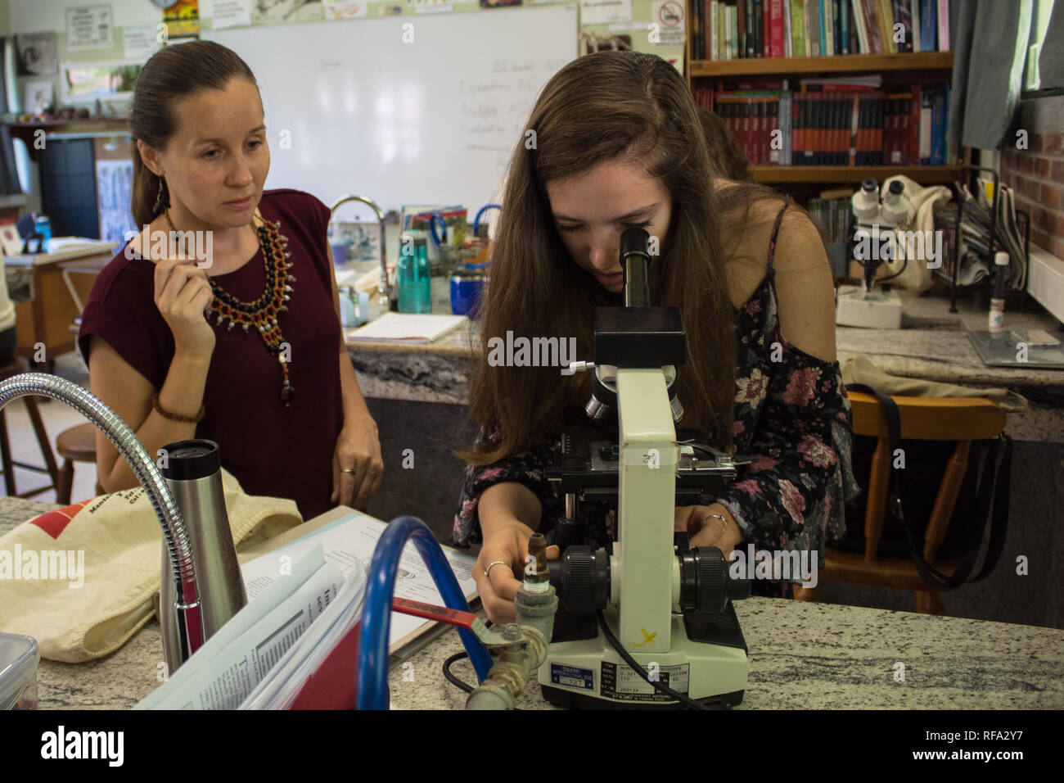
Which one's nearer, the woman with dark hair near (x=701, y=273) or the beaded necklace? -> the woman with dark hair
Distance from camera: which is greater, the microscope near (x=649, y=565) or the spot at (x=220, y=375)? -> the spot at (x=220, y=375)
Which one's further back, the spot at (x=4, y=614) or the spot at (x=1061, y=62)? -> the spot at (x=1061, y=62)
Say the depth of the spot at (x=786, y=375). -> 1.45 m
